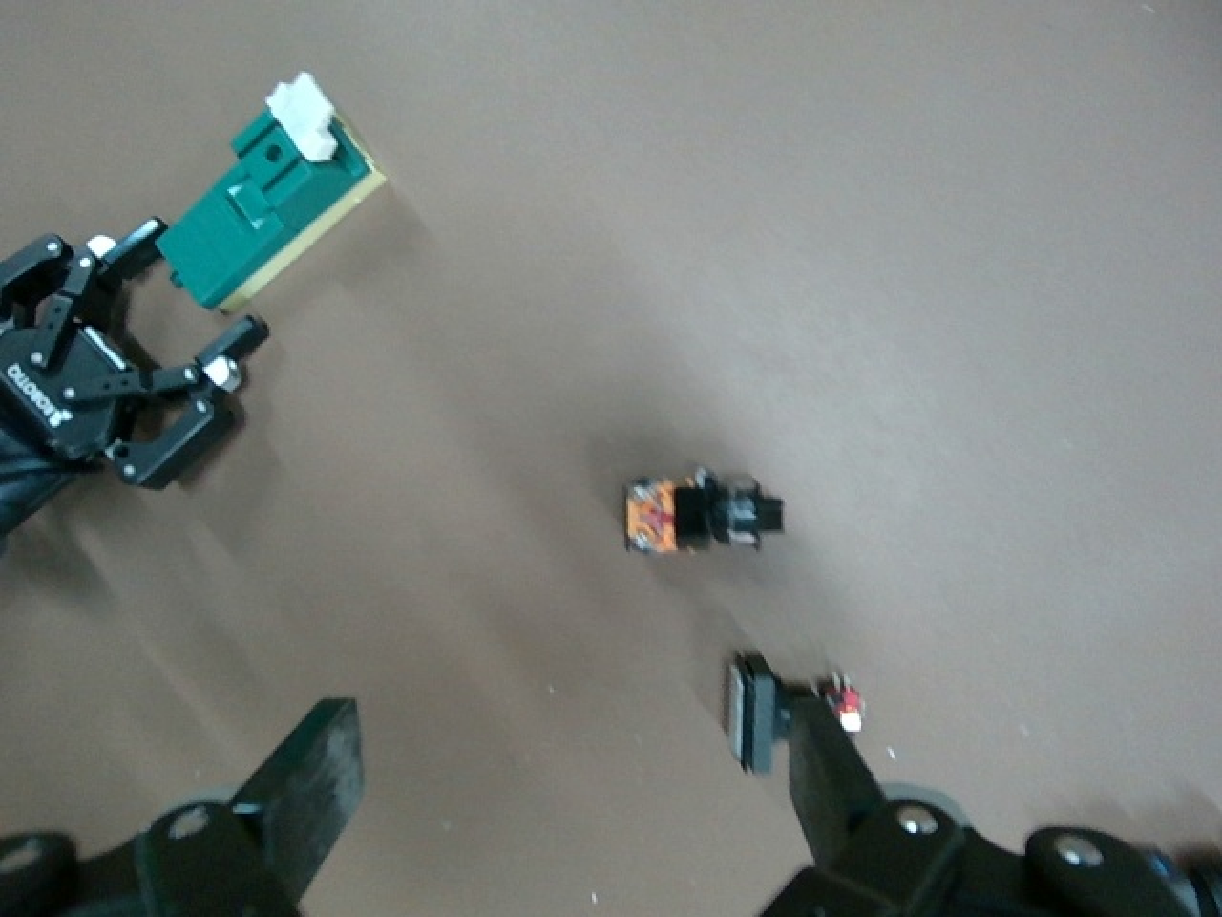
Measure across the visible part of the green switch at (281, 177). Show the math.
Actual size: about 12.1 cm
Edge pixels: (174, 272), (342, 125)
Apparent size = sqrt((342 - 174)^2 + (272 - 125)^2) = 223 px
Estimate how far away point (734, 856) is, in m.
0.399
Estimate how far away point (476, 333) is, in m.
0.400
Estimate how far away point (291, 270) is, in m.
0.414
